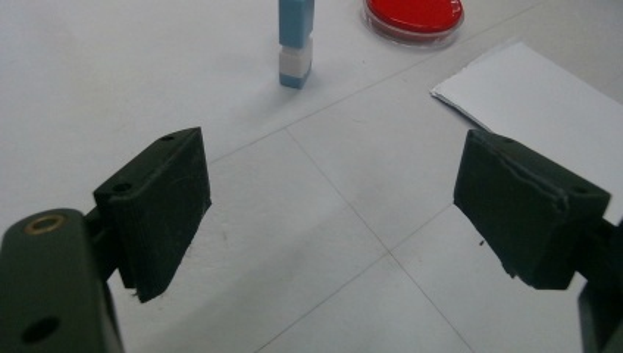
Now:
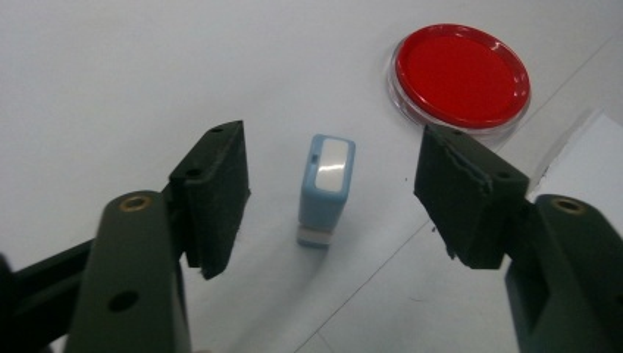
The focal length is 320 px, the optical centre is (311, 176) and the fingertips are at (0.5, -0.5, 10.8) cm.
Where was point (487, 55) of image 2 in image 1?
out of view
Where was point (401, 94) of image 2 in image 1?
[367, 11]
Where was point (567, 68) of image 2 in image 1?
[501, 14]
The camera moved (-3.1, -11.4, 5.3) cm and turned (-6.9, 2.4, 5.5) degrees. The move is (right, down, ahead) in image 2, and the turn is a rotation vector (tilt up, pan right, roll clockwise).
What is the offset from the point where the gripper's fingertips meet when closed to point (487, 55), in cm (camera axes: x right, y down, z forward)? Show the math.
In image 1: out of view, so can't triangulate
Estimated depth ~ 18.8 cm
Right of the camera = (x - centre x) * depth / focal length = (487 - 311) * 18.8 / 320 = 10.3 cm
Down from the camera = (y - centre y) * depth / focal length = (55 - 176) * 18.8 / 320 = -7.1 cm
Offset = (right, down, depth) - fingertips = (10.3, -7.1, 18.8) - (0.5, -0.5, 10.8) = (9.8, -6.6, 8.0) cm
Would the fingertips close on that exact spot? no
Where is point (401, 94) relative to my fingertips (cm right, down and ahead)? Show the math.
In image 1: (367, 11)
Lens distortion: small
Corrected for the turn = (367, 11) rotated by (6.9, -2.4, -5.5) degrees = (338, -45)
Parallax in y = -45 - 94 = -139 px
Pixels from centre = -45 - 176 = -221 px
Depth = (focal length * move down - pixels from centre * move ahead) / parallax = (320 * (-11.4) - (-221) * 5.3) / (-139) = (-3648 - (-1171.3)) / (-139) = -2476.7 / (-139) = 17.8 cm
Right of the camera = (x - centre x) * depth / focal length = (401 - 311) * 17.8 / 320 = 5.0 cm
Down from the camera = (y - centre y) * depth / focal length = (94 - 176) * 17.8 / 320 = -4.6 cm
Offset = (right, down, depth) - fingertips = (5.0, -4.6, 17.8) - (0.5, -0.5, 10.8) = (4.5, -4.1, 7.0) cm
Would the fingertips close on that exact spot? no
